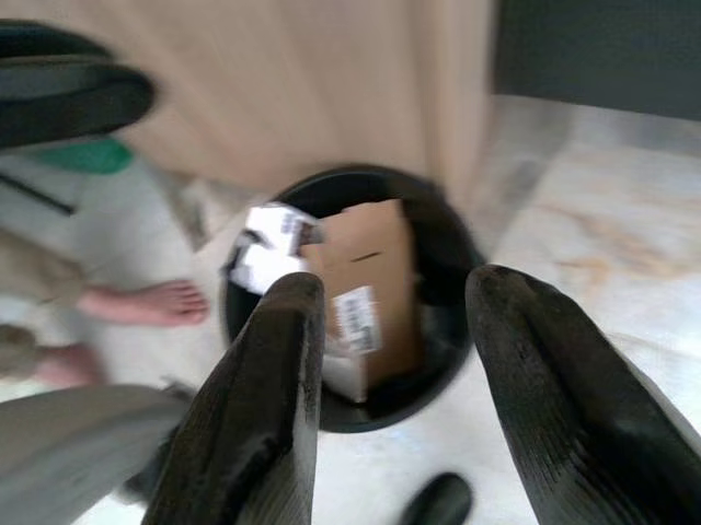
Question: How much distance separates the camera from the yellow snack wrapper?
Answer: I don't see any yellow snack wrapper in this image.

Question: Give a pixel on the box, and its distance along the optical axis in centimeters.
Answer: <367, 279>, 58 cm

